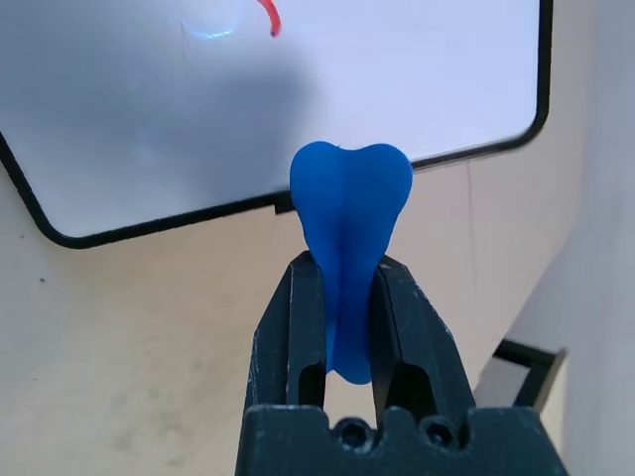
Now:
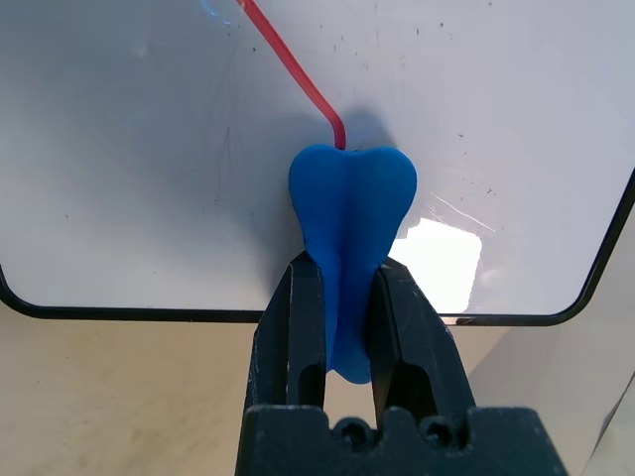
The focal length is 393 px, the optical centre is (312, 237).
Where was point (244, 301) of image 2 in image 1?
[258, 182]
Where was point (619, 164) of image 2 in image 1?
out of view
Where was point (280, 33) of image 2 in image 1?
out of view
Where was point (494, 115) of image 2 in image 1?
out of view
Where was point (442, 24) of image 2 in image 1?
out of view
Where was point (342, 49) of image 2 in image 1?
out of view
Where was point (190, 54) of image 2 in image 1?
out of view
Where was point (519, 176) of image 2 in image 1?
out of view
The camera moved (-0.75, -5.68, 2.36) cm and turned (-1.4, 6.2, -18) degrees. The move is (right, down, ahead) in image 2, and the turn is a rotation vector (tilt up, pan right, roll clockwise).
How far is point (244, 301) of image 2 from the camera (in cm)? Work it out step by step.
Match in image 1: (258, 182)
Lens distortion: small
Corrected for the turn = (258, 182) rotated by (1.4, -6.2, 18) degrees = (236, 150)
Shift in y = 150 - 301 = -151 px
Pixels from centre = 150 - 237 = -87 px
Depth = (focal length * move down - pixels from centre * move ahead) / shift = (393 * (-5.68) - (-87) * 2.36) / (-151) = (-2232.24 - (-205.32)) / (-151) = -2026.92 / (-151) = 13.4 cm
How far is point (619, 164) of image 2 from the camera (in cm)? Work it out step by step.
Match in image 1: out of view, so can't triangulate
Depth by eye ~ 12.4 cm
